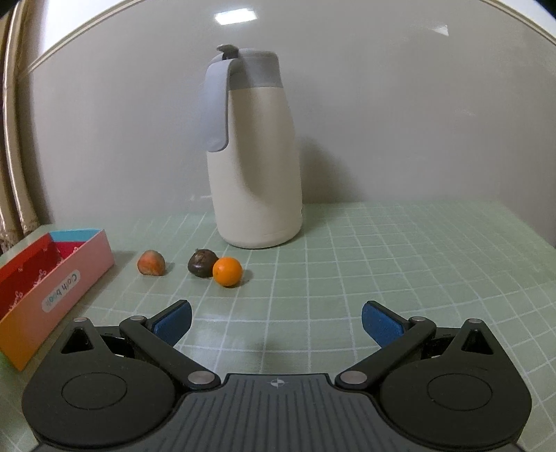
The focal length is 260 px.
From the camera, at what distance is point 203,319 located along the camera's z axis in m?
0.232

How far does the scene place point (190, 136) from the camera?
0.478 m

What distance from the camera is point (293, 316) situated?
0.749ft

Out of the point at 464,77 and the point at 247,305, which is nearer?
the point at 247,305

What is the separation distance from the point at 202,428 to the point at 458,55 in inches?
25.76

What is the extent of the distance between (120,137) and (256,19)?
394mm

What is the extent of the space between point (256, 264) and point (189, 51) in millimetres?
444

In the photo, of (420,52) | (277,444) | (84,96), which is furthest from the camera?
(84,96)

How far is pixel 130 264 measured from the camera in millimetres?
336

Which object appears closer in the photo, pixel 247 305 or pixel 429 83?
pixel 247 305

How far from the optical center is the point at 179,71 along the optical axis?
418 millimetres

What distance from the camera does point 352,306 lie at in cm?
23.2

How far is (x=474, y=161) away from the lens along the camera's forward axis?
43.0 centimetres

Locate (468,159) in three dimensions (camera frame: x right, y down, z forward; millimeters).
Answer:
(425, -176, 431)

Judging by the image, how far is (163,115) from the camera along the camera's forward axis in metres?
0.462

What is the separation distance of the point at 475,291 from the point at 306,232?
25.0 centimetres

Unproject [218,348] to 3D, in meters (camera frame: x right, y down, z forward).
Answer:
(-0.048, 0.092, 0.199)

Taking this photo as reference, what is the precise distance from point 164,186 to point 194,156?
101 millimetres

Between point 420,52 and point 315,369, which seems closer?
point 315,369

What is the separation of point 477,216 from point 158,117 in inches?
26.83

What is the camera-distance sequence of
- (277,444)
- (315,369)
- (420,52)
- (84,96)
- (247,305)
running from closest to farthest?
(277,444)
(315,369)
(247,305)
(420,52)
(84,96)

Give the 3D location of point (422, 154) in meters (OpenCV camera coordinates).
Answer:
(0.299, -0.171, 0.446)

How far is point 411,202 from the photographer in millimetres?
466
